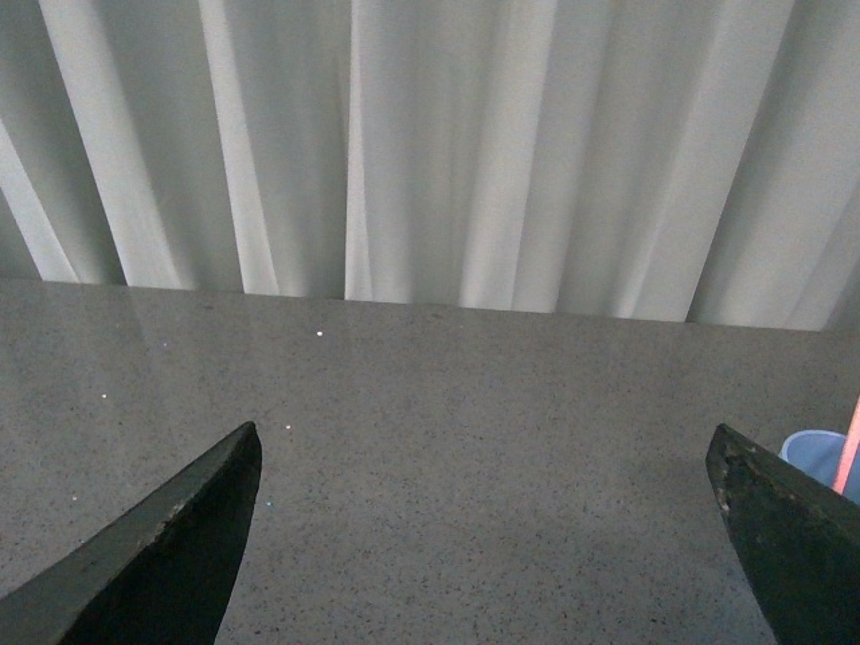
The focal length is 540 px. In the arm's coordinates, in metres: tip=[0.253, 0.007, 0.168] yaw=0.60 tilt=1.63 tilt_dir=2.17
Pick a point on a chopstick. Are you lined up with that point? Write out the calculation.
Chopstick: at (847, 460)
Going straight down, the gripper lands: below the image
Error right in the image ≈ 0.245 m
Error up in the image ≈ 0.165 m
Image right, in the arm's axes = (cos(yaw), sin(yaw)) = (cos(0.60), sin(0.60)) = (0.825, 0.565)
Image up, in the arm's axes = (-sin(yaw), cos(yaw)) = (-0.565, 0.825)
Move = error right × image right + error up × image up = 0.245 × (0.825, 0.565) + 0.165 × (-0.565, 0.825) = (0.109, 0.275) m
Goal = tip + move = (0.253, 0.007) + (0.109, 0.275) = (0.362, 0.282) m
Length of the move = √(0.109² + 0.275²) = 0.296 m
Lined up (within 0.02 m)? 0.296 ≥ 0.02, so no
